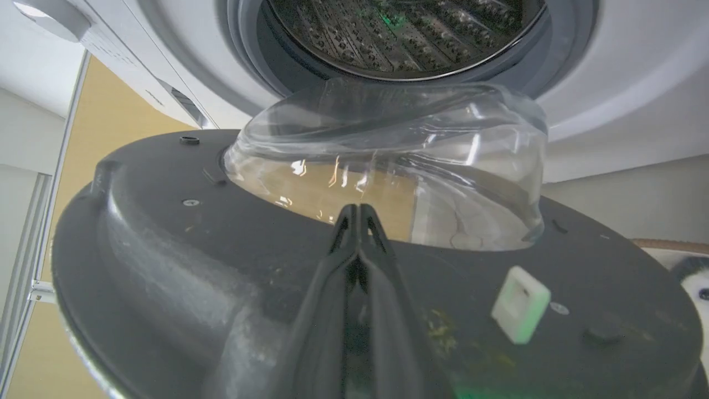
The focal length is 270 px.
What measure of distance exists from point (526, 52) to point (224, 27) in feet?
1.005

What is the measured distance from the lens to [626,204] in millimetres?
452

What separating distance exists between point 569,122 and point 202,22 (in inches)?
16.75

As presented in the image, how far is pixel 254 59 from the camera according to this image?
30.0 centimetres

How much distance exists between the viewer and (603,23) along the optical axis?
0.200 m

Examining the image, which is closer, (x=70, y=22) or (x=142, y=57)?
(x=70, y=22)

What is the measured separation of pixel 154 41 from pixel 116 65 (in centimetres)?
11.9

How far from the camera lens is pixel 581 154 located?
421 millimetres

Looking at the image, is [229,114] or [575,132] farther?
[229,114]

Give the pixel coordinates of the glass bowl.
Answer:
(388, 160)

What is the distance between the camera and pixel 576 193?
0.545 m

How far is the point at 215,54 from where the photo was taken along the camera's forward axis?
0.975 feet

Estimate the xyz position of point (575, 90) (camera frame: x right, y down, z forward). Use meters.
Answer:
(0.232, -0.112, 0.281)

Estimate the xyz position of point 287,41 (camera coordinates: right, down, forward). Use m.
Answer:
(-0.090, -0.205, 0.357)

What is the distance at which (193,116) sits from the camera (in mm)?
476

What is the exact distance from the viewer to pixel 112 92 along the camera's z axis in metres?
0.952

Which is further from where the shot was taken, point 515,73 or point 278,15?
point 278,15

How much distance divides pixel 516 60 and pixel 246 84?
0.328 m
